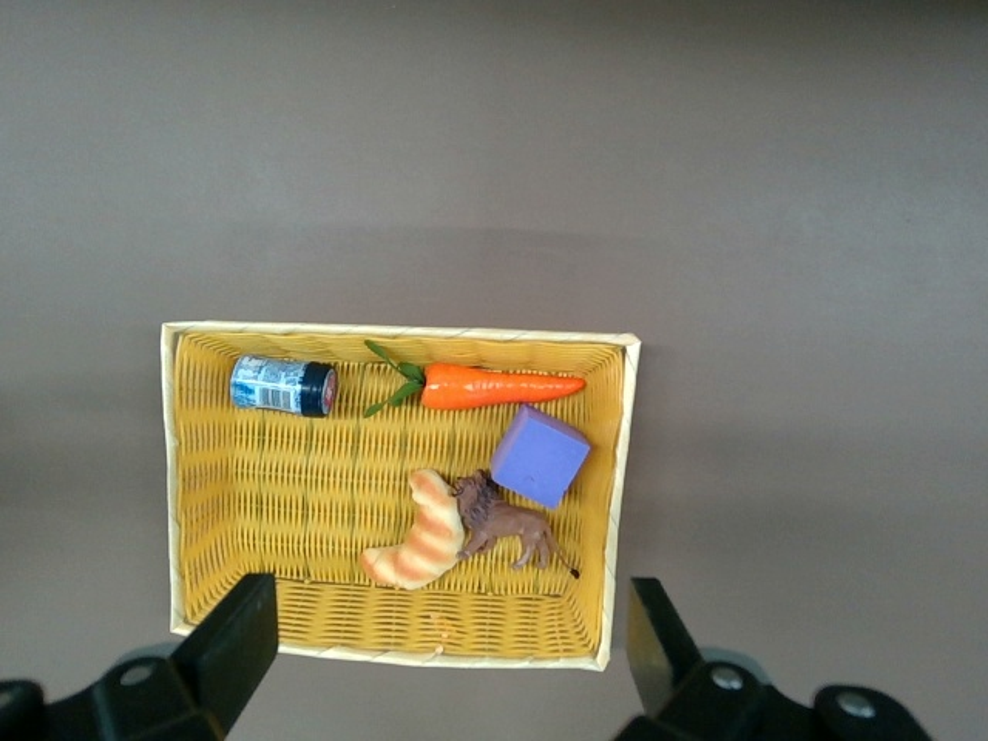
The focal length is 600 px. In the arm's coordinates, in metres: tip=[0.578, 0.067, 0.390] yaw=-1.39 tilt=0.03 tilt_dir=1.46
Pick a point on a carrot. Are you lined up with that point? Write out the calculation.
Carrot: pixel (451, 386)
Spot straight below the gripper: (494, 397)
Gap right in the image ~ -0.036 m
Gap up in the image ~ 0.012 m
Image right, in the arm's axes = (cos(yaw), sin(yaw)) = (cos(-1.39), sin(-1.39)) = (0.180, -0.984)
Image up, in the arm's axes = (-sin(yaw), cos(yaw)) = (0.984, 0.180)
Move = gap right * image right + gap up * image up = -0.036 * (0.180, -0.984) + 0.012 * (0.984, 0.180) = (0.005, 0.038) m
Goal = tip + move = (0.578, 0.067) + (0.005, 0.038) = (0.583, 0.105) m
Length of the move = sqrt(0.005**2 + 0.038**2) = 0.038 m
Lined up (within 0.02 m)? 0.038 >= 0.02, so no
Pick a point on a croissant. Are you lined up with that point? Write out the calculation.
Croissant: pixel (417, 562)
Spot straight below the gripper: (494, 397)
Gap right in the image ~ -0.071 m
Gap up in the image ~ -0.148 m
Image right, in the arm's axes = (cos(yaw), sin(yaw)) = (cos(-1.39), sin(-1.39)) = (0.180, -0.984)
Image up, in the arm's axes = (-sin(yaw), cos(yaw)) = (0.984, 0.180)
Move = gap right * image right + gap up * image up = -0.071 * (0.180, -0.984) + (-0.148) * (0.984, 0.180) = (-0.158, 0.043) m
Goal = tip + move = (0.578, 0.067) + (-0.158, 0.043) = (0.420, 0.110) m
Length of the move = sqrt((-0.158)**2 + 0.043**2) = 0.164 m
Lined up (within 0.02 m)? 0.164 >= 0.02, so no
